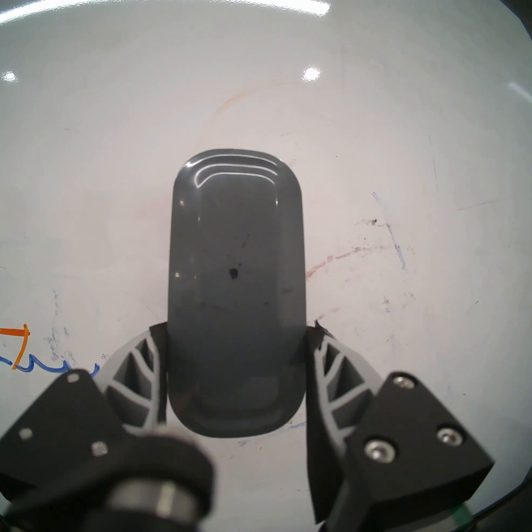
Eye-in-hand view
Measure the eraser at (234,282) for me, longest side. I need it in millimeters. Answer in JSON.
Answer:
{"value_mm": 127}
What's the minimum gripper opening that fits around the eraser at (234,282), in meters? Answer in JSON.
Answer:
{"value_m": 0.058}
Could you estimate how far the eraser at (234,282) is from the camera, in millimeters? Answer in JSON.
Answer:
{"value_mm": 108}
